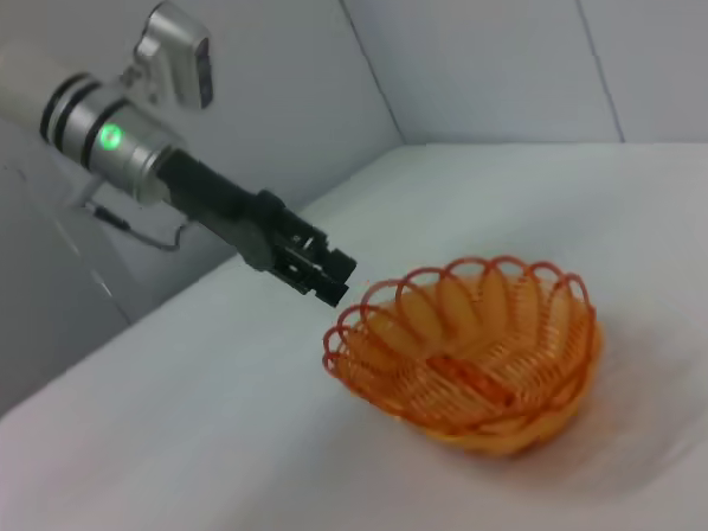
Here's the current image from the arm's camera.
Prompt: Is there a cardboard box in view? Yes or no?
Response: No.

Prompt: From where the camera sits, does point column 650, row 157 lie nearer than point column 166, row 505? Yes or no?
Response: No.

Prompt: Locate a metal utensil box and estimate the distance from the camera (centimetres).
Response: I don't see the metal utensil box anywhere in the frame.

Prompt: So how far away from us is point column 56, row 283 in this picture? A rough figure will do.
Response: ~124cm.

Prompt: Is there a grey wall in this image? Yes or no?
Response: Yes.

